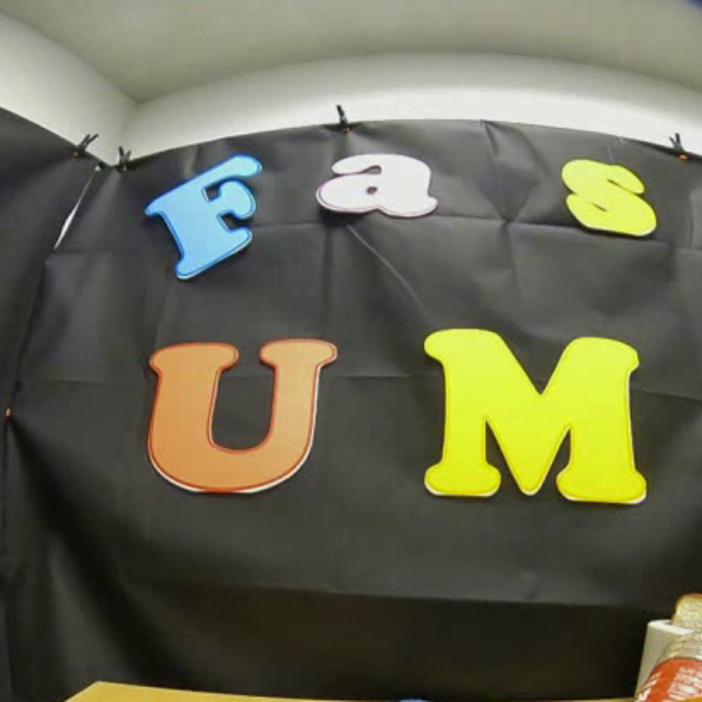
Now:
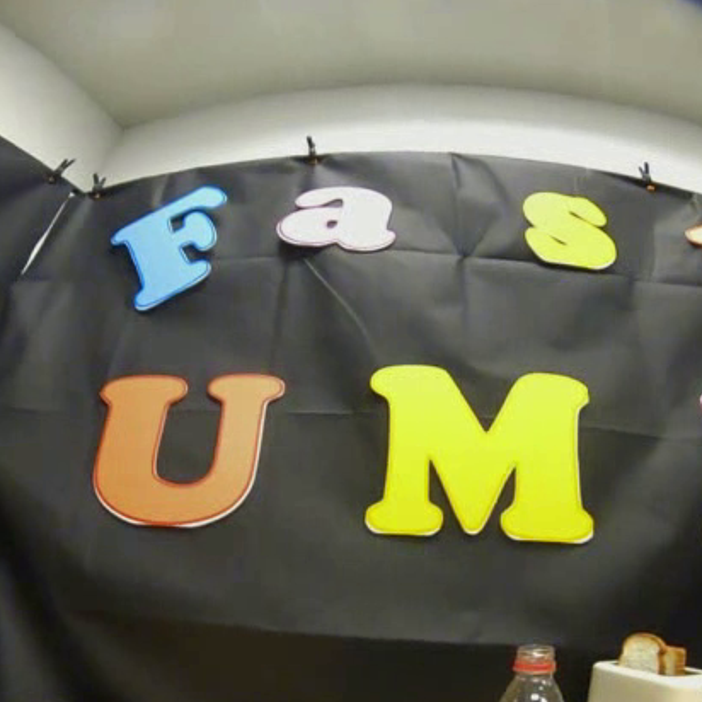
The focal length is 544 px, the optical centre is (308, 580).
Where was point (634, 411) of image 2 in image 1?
[682, 375]
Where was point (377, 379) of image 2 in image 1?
[430, 342]
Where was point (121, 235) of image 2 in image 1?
[155, 206]
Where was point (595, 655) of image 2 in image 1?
[650, 614]
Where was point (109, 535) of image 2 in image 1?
[167, 503]
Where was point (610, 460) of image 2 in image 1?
[661, 423]
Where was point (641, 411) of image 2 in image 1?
[689, 375]
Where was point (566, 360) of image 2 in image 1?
[615, 324]
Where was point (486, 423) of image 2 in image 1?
[540, 385]
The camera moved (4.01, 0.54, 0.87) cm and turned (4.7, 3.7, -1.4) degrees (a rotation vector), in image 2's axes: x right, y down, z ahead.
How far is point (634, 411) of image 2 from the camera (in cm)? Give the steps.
Match in image 1: (682, 375)
Lens distortion: too large to triangulate
Depth by eye ≈ 72.6 cm
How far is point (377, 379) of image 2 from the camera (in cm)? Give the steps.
Match in image 1: (430, 342)
Lens distortion: too large to triangulate
Depth by eye ≈ 78.4 cm
